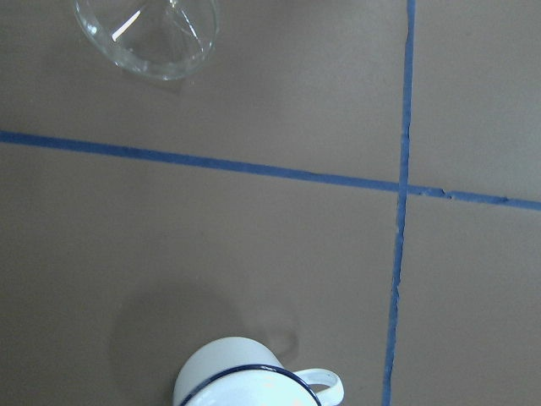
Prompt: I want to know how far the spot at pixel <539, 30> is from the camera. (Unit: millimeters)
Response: That's 465 millimeters.

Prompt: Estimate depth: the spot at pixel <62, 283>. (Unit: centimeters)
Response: Its depth is about 32.8 centimeters.

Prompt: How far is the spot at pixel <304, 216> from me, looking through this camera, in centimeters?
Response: About 38.1 centimeters from the camera.

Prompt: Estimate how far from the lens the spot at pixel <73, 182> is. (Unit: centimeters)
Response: The spot at pixel <73, 182> sits about 33.5 centimeters away.

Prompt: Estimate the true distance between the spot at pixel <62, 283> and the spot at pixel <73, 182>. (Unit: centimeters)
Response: Estimated: 8.6 centimeters.

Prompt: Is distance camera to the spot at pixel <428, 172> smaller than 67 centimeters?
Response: Yes

